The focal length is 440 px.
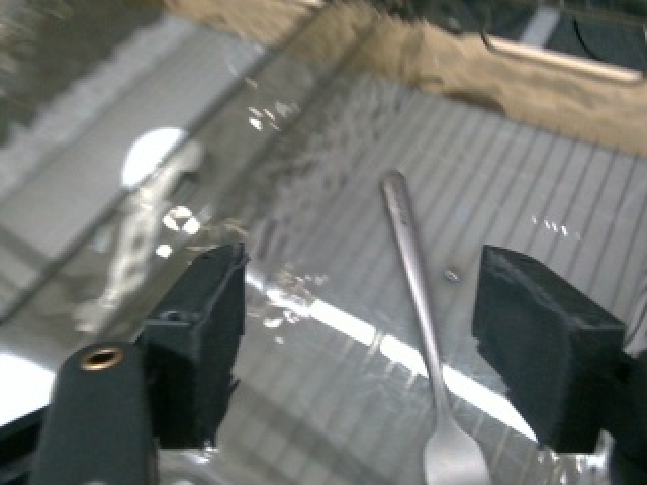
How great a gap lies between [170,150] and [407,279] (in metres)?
0.120

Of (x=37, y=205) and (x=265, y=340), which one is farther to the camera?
(x=37, y=205)

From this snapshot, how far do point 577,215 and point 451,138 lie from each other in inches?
3.09

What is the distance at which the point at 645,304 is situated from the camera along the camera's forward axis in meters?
0.183

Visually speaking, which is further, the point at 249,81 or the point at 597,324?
the point at 249,81

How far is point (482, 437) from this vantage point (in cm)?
17.2

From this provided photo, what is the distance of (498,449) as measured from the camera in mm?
170

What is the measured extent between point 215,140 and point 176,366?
0.437 feet

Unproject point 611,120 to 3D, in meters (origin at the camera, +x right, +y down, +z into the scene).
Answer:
(0.153, -0.065, 0.234)

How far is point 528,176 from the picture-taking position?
23.5cm

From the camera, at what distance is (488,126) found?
257mm

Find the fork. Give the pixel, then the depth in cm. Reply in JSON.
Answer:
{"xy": [417, 304], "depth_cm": 20.4}

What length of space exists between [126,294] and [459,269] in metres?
0.150

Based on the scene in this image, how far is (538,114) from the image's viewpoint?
25.1 centimetres

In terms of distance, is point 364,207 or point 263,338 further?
point 364,207

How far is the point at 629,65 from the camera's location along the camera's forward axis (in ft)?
0.707

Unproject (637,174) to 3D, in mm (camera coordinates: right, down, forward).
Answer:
(164, -35, 230)

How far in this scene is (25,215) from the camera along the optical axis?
0.258 m
